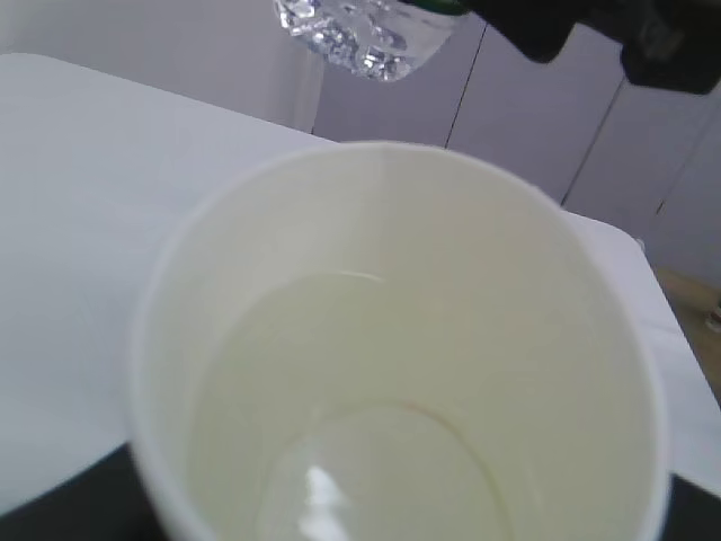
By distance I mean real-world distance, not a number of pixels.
The direct distance between the point at 409,134 and the point at 499,88 works out to 0.27 m.
The distance of the point at 88,30 from the point at 601,151 is about 1.42 m.
From the lens, the point at 679,265 is about 1.86 m away.
Comparing the point at 88,30 and the point at 246,162, the smaller distance from the camera belongs to the point at 246,162.
The image puts the point at 656,165 at a depth of 1.65 m.
The 3D distance between the point at 679,265 and the point at 656,165 comes to 0.41 m.
